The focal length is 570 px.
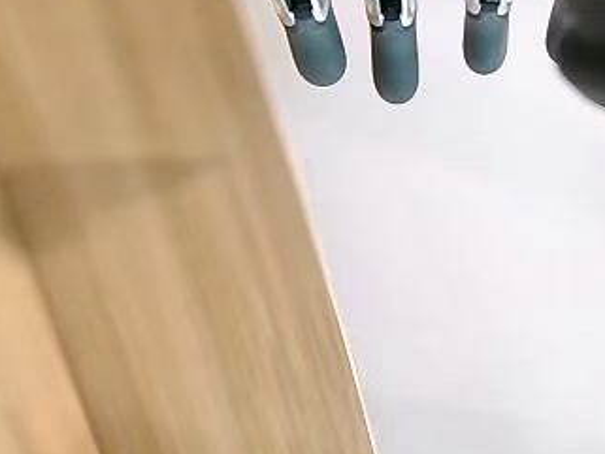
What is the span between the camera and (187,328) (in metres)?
0.137

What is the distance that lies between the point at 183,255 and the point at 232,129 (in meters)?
0.030

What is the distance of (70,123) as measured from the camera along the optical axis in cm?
13.1

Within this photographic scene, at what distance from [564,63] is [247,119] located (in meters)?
0.078

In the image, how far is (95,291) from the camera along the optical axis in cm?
13.8

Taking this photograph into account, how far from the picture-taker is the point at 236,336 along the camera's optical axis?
0.448 feet

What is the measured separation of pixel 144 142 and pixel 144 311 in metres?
0.037

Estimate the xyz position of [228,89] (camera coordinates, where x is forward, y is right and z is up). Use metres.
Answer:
(0.126, -0.015, 0.030)

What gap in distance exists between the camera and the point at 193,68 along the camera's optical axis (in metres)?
0.126

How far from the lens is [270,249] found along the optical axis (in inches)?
5.21

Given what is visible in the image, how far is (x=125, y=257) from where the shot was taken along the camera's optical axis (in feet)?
0.445

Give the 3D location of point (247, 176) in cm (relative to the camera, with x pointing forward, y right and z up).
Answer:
(12.9, -1.1, 1.1)

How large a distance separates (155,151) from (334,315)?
0.053m

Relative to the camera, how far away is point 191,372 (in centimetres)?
14.0

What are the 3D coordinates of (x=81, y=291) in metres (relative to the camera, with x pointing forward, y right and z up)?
(0.139, -0.046, -0.013)

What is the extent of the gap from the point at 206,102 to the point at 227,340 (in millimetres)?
53

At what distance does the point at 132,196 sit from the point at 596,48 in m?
0.102

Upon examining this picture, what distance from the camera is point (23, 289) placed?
140 mm
